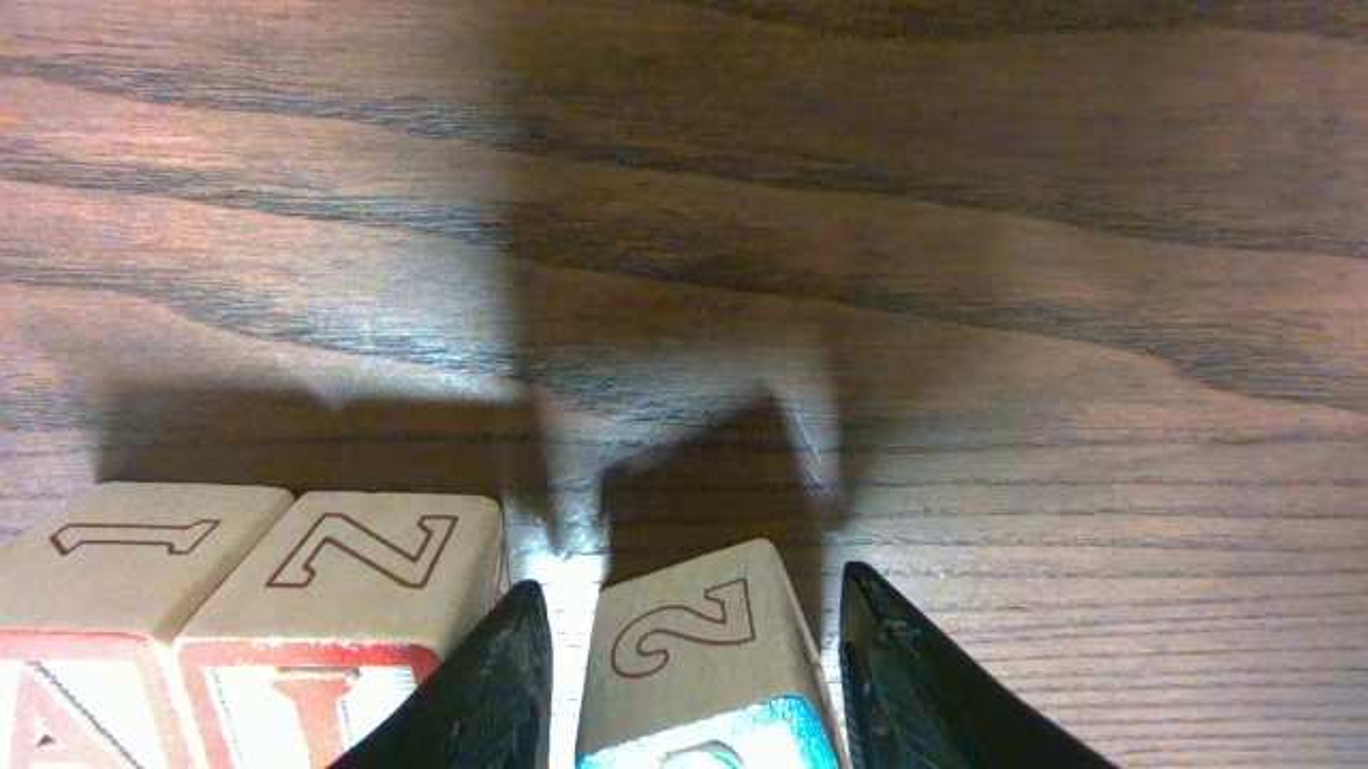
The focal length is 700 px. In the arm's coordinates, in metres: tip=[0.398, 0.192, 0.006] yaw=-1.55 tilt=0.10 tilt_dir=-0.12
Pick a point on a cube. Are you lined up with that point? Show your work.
Cube: at (706, 682)
Spot straight below the gripper: (675, 635)
Error right in the picture: about 0.004 m
Error up in the picture: about 0.004 m
Picture right, in the arm's axes = (cos(yaw), sin(yaw)) = (cos(-1.55), sin(-1.55)) = (0.021, -1.000)
Picture up, in the arm's axes = (-sin(yaw), cos(yaw)) = (1.000, 0.021)
Move = error right * picture right + error up * picture up = 0.004 * (0.021, -1.000) + 0.004 * (1.000, 0.021) = (0.004, -0.004) m
Goal = tip + move = (0.398, 0.192) + (0.004, -0.004) = (0.402, 0.188) m
Distance to move = sqrt(0.004^2 + (-0.004)^2) = 0.006 m
Lined up (within 0.02 m)? 0.006 < 0.02, so yes
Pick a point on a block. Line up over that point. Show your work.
Block: at (368, 579)
Spot straight below the gripper: (675, 635)
Error right in the picture: about -0.037 m
Error up in the picture: about 0.014 m
Picture right, in the arm's axes = (cos(yaw), sin(yaw)) = (cos(-1.55), sin(-1.55)) = (0.021, -1.000)
Picture up, in the arm's axes = (-sin(yaw), cos(yaw)) = (1.000, 0.021)
Move = error right * picture right + error up * picture up = -0.037 * (0.021, -1.000) + 0.014 * (1.000, 0.021) = (0.013, 0.037) m
Goal = tip + move = (0.398, 0.192) + (0.013, 0.037) = (0.411, 0.229) m
Distance to move = sqrt(0.013^2 + 0.037^2) = 0.039 m
Lined up already (within 0.02 m)? 0.039 >= 0.02, so no
